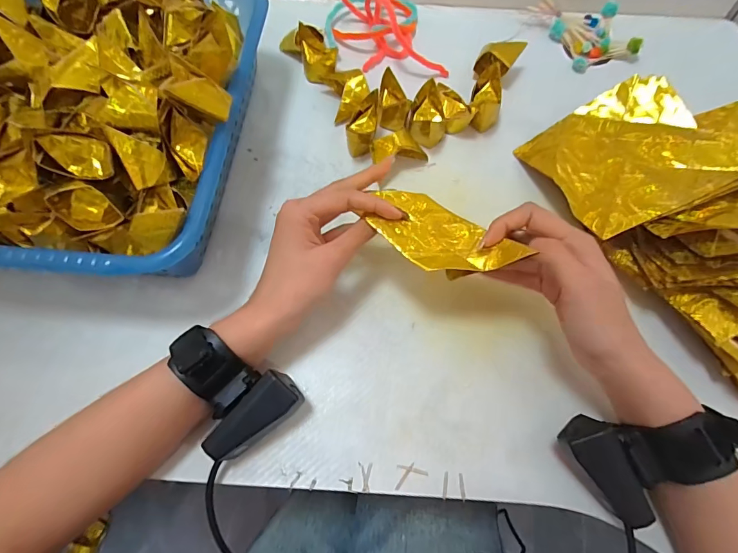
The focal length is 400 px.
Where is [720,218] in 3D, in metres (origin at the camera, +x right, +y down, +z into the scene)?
(0.279, -0.046, 0.318)

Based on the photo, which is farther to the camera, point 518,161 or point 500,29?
point 500,29

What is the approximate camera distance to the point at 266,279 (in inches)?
11.50

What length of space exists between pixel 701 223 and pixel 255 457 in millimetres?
398

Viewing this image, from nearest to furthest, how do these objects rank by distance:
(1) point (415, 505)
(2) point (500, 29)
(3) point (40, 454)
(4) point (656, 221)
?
(3) point (40, 454)
(4) point (656, 221)
(1) point (415, 505)
(2) point (500, 29)

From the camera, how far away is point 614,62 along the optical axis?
483mm

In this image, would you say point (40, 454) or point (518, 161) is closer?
point (40, 454)

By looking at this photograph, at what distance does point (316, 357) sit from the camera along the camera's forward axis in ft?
1.101

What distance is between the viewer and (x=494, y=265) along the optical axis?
283 mm

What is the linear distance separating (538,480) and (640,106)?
0.363 meters

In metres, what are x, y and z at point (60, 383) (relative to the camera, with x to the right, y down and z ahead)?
(-0.259, 0.090, 0.334)

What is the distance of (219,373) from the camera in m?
0.274

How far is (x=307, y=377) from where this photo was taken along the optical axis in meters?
0.328

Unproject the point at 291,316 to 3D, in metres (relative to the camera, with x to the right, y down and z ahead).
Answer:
(-0.056, 0.029, 0.288)

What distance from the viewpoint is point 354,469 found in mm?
300

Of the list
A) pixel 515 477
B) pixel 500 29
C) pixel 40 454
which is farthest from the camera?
pixel 500 29

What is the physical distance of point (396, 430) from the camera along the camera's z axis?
1.020 feet

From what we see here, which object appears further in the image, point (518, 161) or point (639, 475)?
point (518, 161)

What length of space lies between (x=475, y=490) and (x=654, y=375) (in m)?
0.146

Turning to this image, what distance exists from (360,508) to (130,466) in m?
0.259

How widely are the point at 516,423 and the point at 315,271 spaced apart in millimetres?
199

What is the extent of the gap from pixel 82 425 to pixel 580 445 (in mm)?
327

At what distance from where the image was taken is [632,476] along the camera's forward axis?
0.862ft
